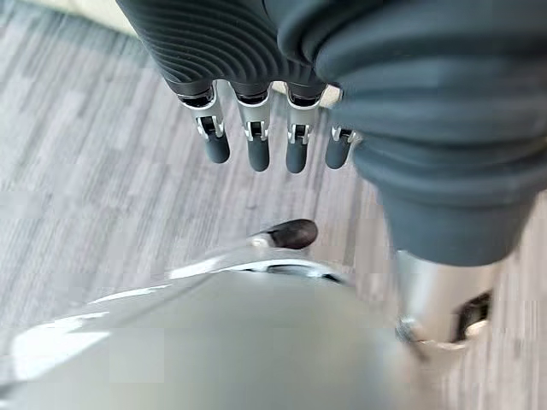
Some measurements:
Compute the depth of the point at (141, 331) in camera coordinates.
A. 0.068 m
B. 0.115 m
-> B
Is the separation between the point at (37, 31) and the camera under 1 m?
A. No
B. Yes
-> B
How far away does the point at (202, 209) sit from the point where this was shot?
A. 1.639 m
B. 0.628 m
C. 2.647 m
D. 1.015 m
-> B
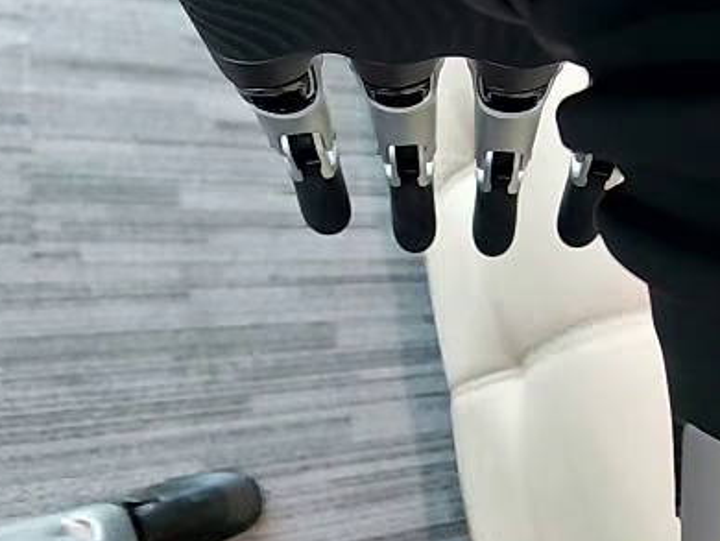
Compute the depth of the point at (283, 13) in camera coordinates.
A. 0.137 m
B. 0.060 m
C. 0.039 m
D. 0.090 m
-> D
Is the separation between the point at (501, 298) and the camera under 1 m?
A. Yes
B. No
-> A
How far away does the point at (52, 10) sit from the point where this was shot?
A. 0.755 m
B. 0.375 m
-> A
